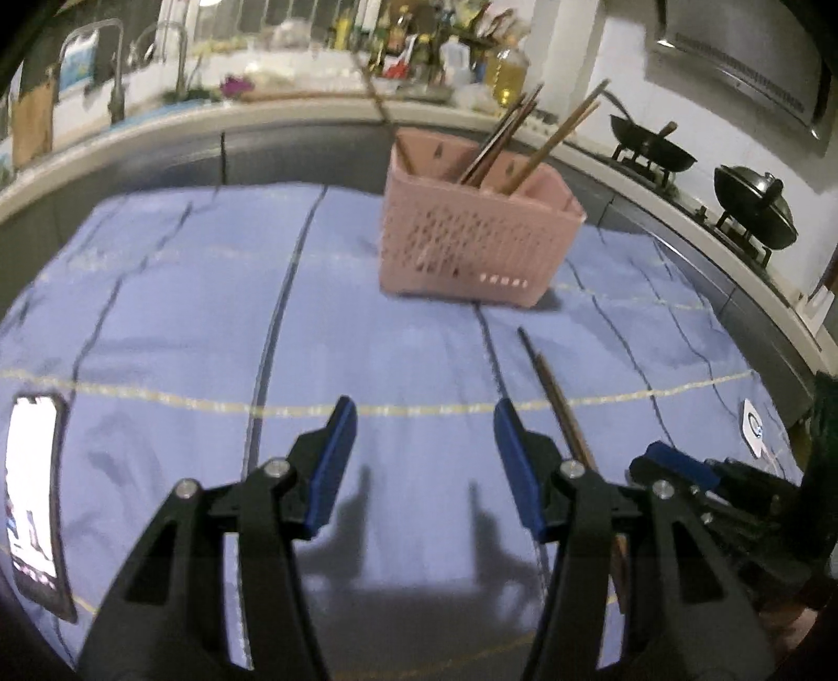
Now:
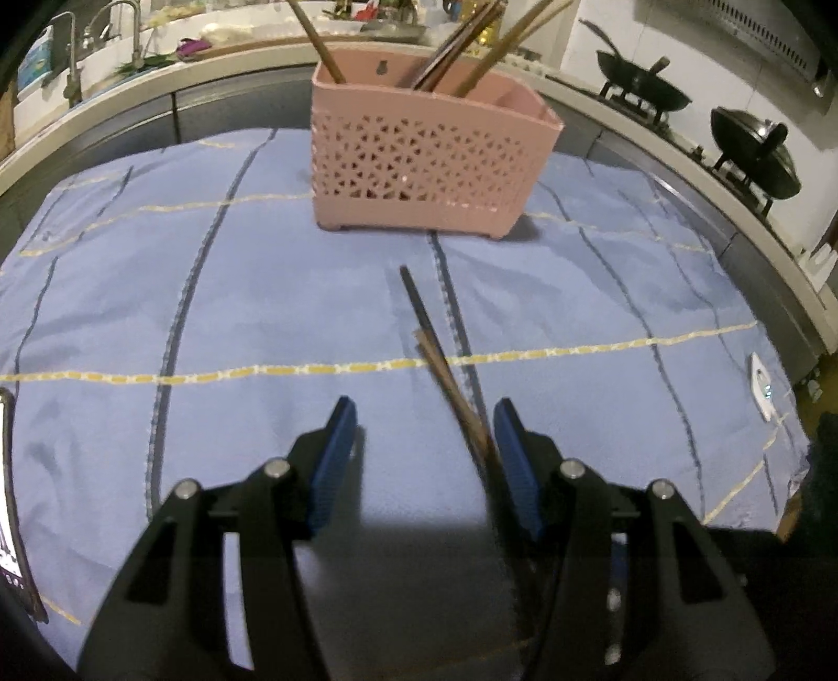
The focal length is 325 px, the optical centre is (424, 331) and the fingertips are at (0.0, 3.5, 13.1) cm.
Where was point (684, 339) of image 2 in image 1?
[680, 390]
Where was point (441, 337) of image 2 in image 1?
[487, 390]
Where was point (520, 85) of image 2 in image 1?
[549, 174]
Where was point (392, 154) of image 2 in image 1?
[450, 239]
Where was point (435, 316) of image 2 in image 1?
[482, 373]
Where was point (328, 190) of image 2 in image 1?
[396, 263]
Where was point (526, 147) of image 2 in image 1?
[555, 237]
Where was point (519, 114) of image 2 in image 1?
[551, 208]
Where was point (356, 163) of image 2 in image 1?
[421, 244]
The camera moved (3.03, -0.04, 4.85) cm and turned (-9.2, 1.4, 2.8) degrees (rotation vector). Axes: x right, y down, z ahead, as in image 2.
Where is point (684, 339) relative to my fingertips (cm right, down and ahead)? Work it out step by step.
Same point in image 1: (680, 390)
Lens distortion: too large to triangulate
Depth by eye ≈ 23.1 cm
Right of the camera ≈ 24.4 cm
Down from the camera ≈ 0.7 cm
From the fingertips = (right, down, depth) - fingertips = (24.4, 0.7, 23.1) - (0.0, 3.5, 13.1) = (24.4, -2.8, 10.0) cm
Is that point where the fingertips would close? no
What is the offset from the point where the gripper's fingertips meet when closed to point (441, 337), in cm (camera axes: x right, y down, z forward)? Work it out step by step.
Same point in image 1: (487, 390)
Lens distortion: too large to triangulate
Depth by eye ≈ 17.9 cm
Right of the camera = (x - centre x) × depth / focal length = (441 - 424) × 17.9 / 325 = 0.9 cm
Down from the camera = (y - centre y) × depth / focal length = (337 - 331) × 17.9 / 325 = 0.3 cm
From the fingertips = (right, down, depth) - fingertips = (0.9, 0.3, 17.9) - (0.0, 3.5, 13.1) = (0.9, -3.2, 4.8) cm
Is that point where the fingertips would close? no
